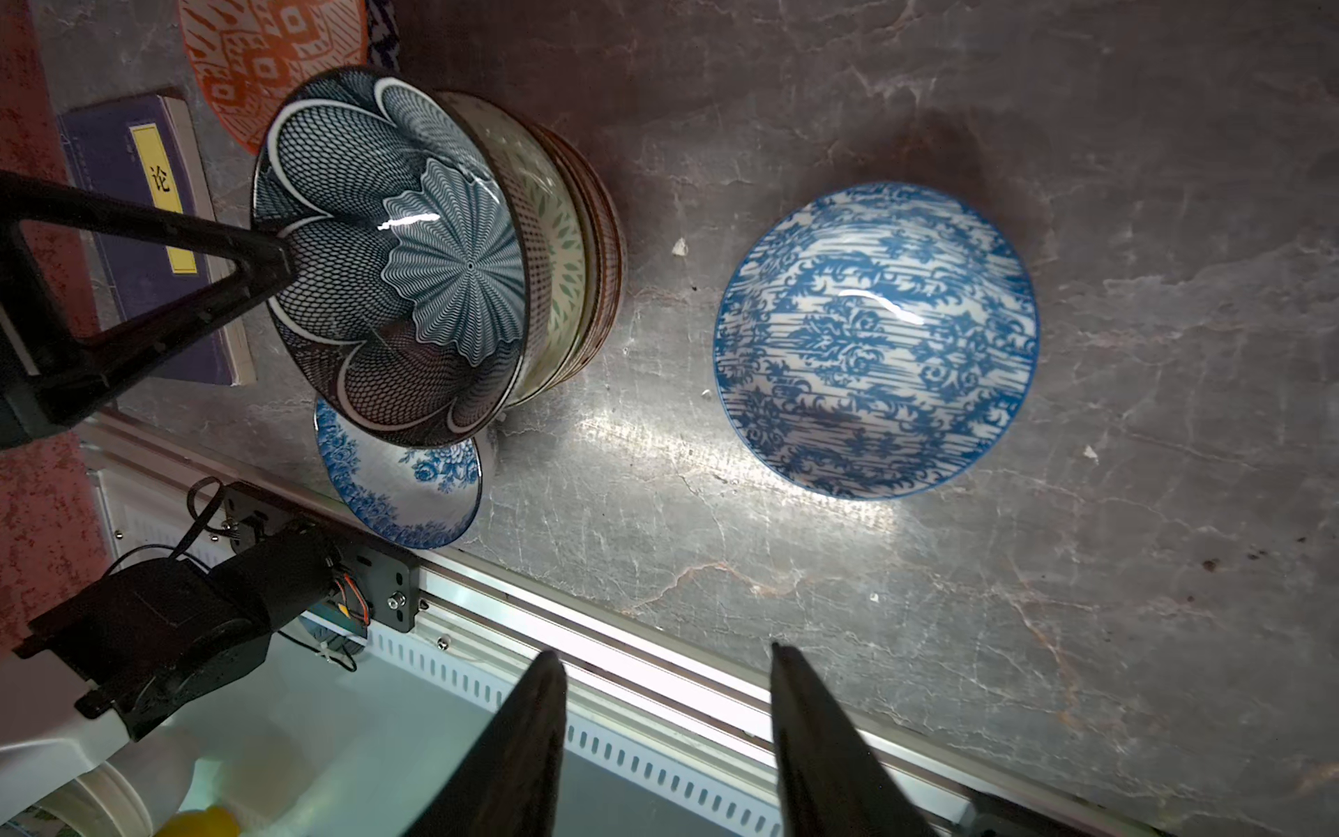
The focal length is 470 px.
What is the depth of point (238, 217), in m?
0.33
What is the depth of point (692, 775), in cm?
34.7
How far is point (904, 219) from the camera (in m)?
0.18
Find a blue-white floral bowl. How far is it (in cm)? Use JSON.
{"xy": [876, 347], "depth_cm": 22.8}
